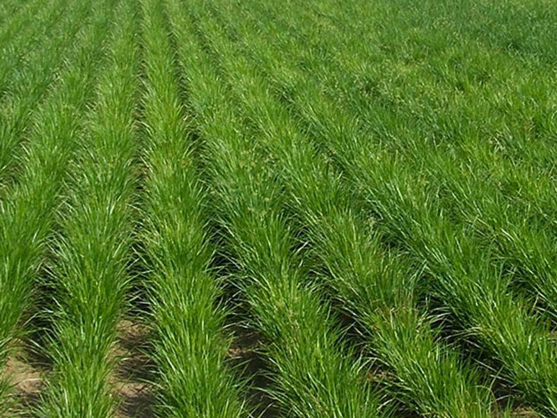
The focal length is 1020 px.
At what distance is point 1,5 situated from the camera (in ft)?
65.3

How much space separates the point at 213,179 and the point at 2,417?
323cm

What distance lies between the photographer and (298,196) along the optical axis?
20.3ft

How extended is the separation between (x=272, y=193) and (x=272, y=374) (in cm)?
227

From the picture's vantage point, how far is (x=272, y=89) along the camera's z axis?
10.0m

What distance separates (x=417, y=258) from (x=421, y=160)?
2028 mm

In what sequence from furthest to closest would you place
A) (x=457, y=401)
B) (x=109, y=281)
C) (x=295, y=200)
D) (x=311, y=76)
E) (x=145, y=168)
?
1. (x=311, y=76)
2. (x=145, y=168)
3. (x=295, y=200)
4. (x=109, y=281)
5. (x=457, y=401)

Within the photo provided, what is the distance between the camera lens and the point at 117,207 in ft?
20.0

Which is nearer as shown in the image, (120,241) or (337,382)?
(337,382)

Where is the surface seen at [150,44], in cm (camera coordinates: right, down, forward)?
(-174, -223, 1395)

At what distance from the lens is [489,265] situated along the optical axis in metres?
4.79

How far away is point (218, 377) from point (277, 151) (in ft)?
11.8

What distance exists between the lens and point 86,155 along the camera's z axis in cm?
756

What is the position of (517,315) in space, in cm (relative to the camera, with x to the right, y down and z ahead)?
(99, 44, 421)

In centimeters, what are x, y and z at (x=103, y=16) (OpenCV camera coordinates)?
(-301, -330, 1769)

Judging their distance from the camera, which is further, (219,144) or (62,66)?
(62,66)

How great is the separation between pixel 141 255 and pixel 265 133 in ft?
8.48

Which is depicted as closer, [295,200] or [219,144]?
[295,200]

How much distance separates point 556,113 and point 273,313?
4.51m

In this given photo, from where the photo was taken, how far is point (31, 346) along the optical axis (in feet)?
14.9

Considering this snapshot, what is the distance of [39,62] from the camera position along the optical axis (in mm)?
12079

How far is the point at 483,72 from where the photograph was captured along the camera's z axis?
1050 cm

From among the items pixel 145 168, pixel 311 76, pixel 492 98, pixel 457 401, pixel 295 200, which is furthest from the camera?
pixel 311 76
